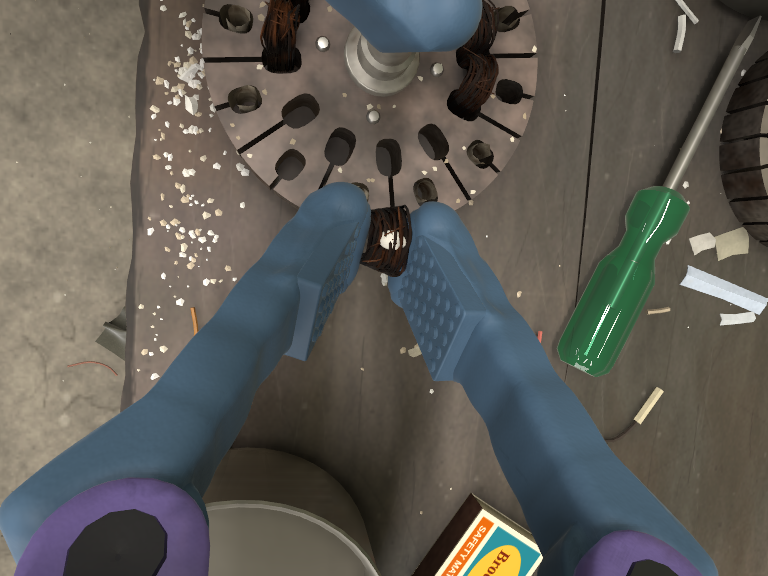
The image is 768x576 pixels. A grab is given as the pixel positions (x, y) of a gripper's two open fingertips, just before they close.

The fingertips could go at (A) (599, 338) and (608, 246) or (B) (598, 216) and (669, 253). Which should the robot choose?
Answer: B

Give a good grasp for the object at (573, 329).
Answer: [[523, 296], [660, 328]]

